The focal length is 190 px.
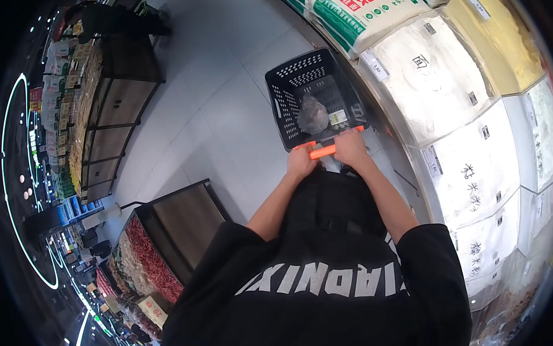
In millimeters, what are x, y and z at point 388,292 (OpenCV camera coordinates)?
(148, 159, 180)

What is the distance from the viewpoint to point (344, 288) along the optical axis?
0.202m

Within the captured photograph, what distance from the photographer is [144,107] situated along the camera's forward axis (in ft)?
6.553

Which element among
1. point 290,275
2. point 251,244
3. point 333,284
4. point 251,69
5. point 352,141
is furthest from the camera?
point 251,69

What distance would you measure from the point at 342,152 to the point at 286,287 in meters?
0.394

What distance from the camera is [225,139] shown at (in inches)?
63.75

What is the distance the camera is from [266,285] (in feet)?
0.711

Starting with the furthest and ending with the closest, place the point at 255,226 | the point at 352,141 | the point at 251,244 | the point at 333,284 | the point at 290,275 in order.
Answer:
the point at 352,141 → the point at 255,226 → the point at 251,244 → the point at 290,275 → the point at 333,284

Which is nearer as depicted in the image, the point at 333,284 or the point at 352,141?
the point at 333,284

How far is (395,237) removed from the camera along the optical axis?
337 millimetres

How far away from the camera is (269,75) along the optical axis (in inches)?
35.94

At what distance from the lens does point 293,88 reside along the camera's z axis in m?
1.217

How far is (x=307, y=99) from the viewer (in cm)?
119.4

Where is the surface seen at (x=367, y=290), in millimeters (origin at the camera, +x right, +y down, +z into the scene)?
(120, 157, 194)

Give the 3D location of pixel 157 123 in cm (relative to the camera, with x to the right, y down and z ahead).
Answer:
(-149.6, -61.8, 196.6)

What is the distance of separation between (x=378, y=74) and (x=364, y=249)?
0.468 meters

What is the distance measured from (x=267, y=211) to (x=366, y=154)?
29.5cm

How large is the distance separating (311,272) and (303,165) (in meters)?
0.355

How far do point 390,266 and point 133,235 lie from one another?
58.19 inches

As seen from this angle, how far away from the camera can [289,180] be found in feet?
1.649

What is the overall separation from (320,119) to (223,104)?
0.928m

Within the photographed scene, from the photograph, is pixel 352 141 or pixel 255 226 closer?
pixel 255 226
